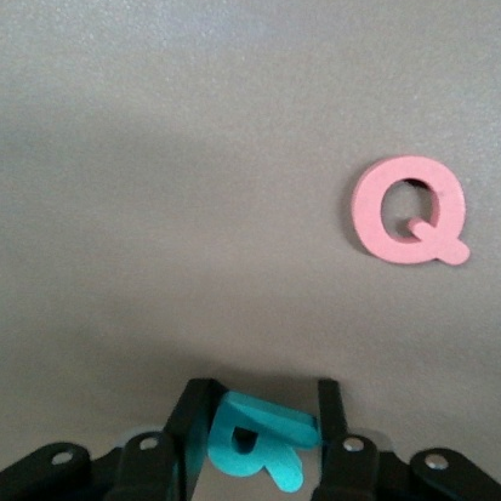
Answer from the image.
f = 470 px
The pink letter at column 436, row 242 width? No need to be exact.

approx. 33 mm

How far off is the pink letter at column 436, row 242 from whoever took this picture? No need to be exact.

approx. 139 mm

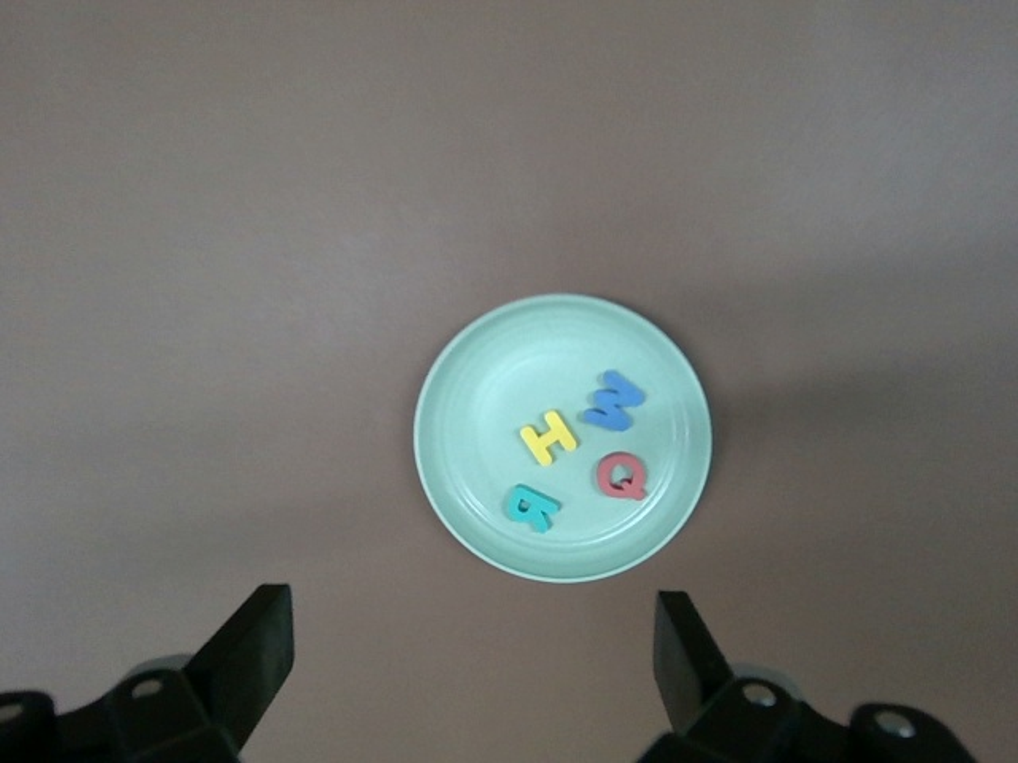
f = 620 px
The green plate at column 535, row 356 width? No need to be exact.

approx. 200 mm

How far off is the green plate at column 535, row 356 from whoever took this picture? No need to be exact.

approx. 432 mm

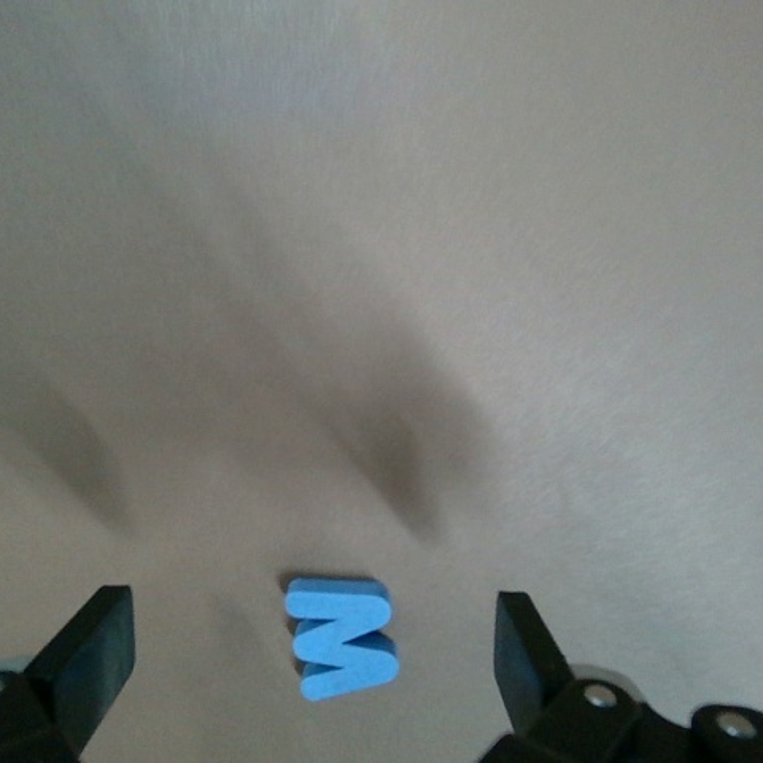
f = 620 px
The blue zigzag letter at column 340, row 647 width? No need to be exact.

approx. 27 mm

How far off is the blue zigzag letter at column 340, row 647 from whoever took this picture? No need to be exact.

approx. 186 mm

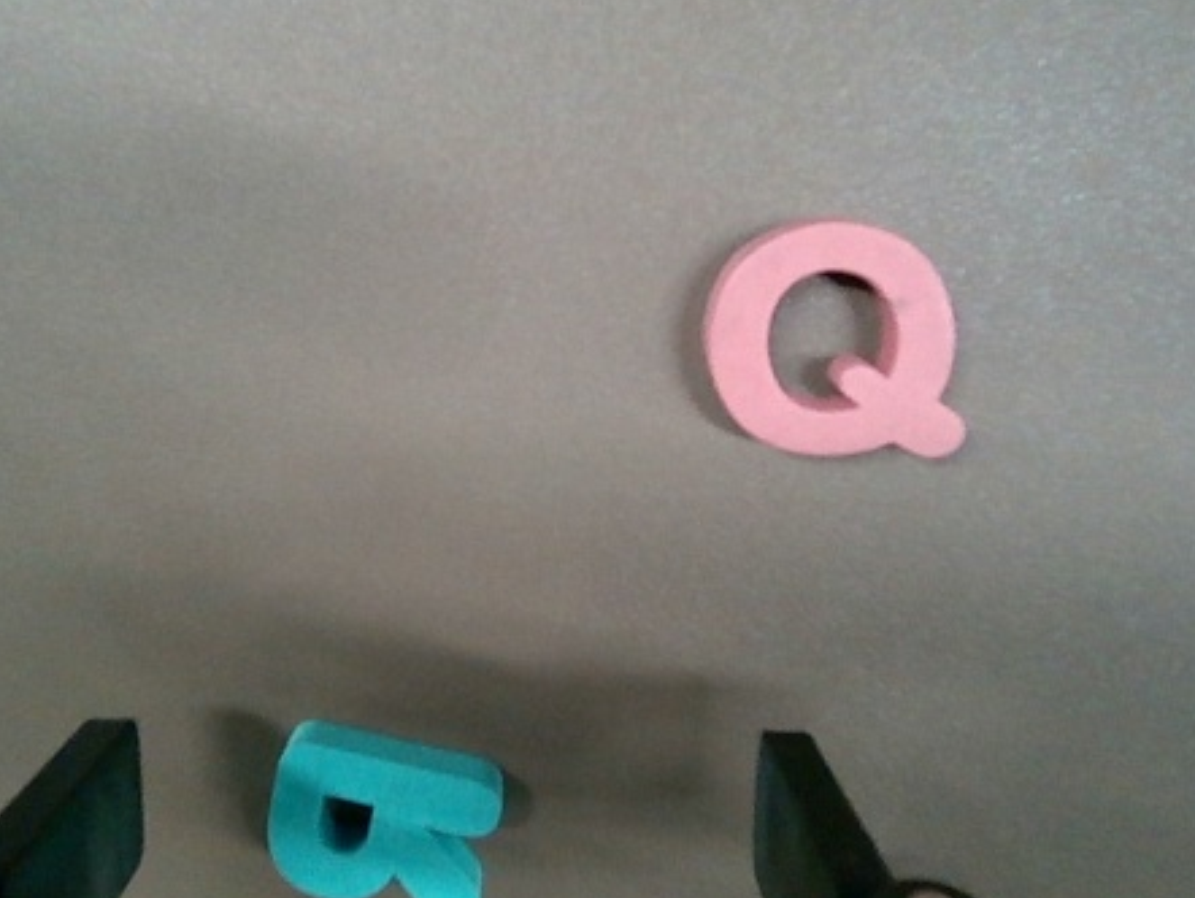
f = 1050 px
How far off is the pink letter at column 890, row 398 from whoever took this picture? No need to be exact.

approx. 141 mm

